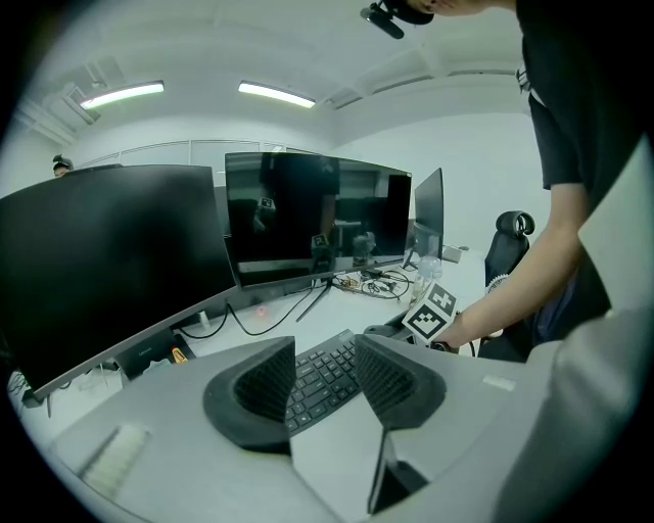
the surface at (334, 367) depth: 10.6 inches
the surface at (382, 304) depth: 19.8 inches
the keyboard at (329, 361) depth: 11.2 inches
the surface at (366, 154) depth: 105.5 inches
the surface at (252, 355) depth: 3.0 inches
